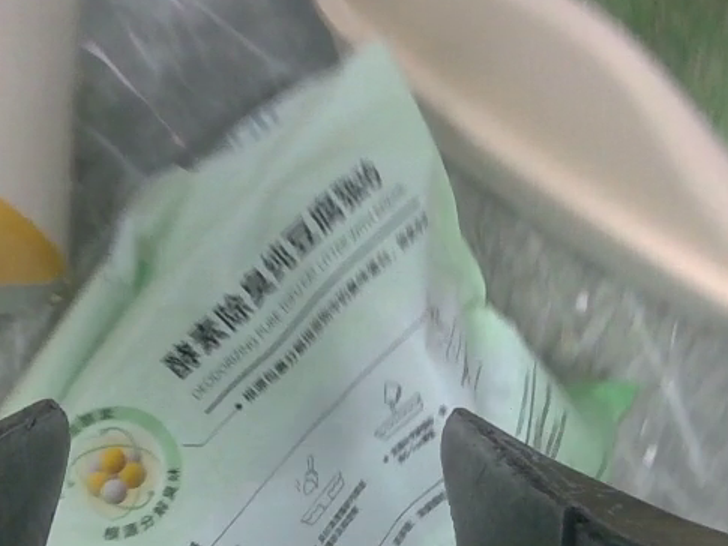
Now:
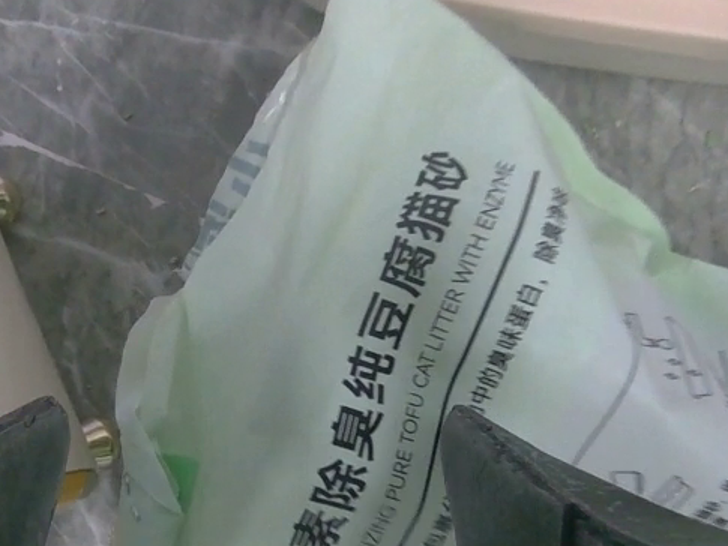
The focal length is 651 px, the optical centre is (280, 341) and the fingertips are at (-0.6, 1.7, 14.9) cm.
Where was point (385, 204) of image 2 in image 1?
[327, 174]
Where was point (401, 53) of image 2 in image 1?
[373, 101]
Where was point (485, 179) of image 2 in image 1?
[389, 190]
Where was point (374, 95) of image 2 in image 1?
[348, 117]
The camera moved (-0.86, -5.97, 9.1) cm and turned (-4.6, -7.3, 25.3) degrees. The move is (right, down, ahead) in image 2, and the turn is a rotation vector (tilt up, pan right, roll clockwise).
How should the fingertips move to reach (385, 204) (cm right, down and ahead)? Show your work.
Same point in image 1: (327, 174)
Lens distortion: small
Corrected for the turn = (327, 174) rotated by (4.6, 7.3, -25.3) degrees = (320, 94)
Shift in y = 94 − 204 = -110 px
Pixels from centre = 94 − 341 = -247 px
Depth = (focal length × move down − pixels from centre × move ahead) ÷ shift = (651 × (-5.97) − (-247) × 9.1) ÷ (-110) = (-3886.47 − (-2247.7)) ÷ (-110) = -1638.77 ÷ (-110) = 14.9 cm
Right of the camera = (x − centre x) × depth ÷ focal length = (385 − 280) × 14.9 ÷ 651 = 2.4 cm
Down from the camera = (y − centre y) × depth ÷ focal length = (204 − 341) × 14.9 ÷ 651 = -3.1 cm
From the fingertips = (right, down, depth) − fingertips = (2.4, -3.1, 14.9) − (-0.6, 1.7, 14.9) = (3.0, -4.8, 0.0) cm
Is that point where the fingertips would close? no
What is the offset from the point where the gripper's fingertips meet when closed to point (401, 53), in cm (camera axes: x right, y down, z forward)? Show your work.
Same point in image 1: (373, 101)
Lens distortion: small
Corrected for the turn = (373, 101) rotated by (4.6, 7.3, -25.3) degrees = (331, 0)
Shift in x = 331 − 401 = -70 px
Pixels from centre = 331 − 280 = 51 px
Depth = (focal length × move right − pixels from centre × move ahead) ÷ shift = (651 × (-0.86) − 51 × 9.1) ÷ (-70) = (-559.86 − 464.1) ÷ (-70) = -1023.96 ÷ (-70) = 14.6 cm
Right of the camera = (x − centre x) × depth ÷ focal length = (401 − 280) × 14.6 ÷ 651 = 2.7 cm
Down from the camera = (y − centre y) × depth ÷ focal length = (53 − 341) × 14.6 ÷ 651 = -6.5 cm
From the fingertips = (right, down, depth) − fingertips = (2.7, -6.5, 14.6) − (-0.6, 1.7, 14.9) = (3.3, -8.2, -0.3) cm
Is that point where the fingertips would close? no
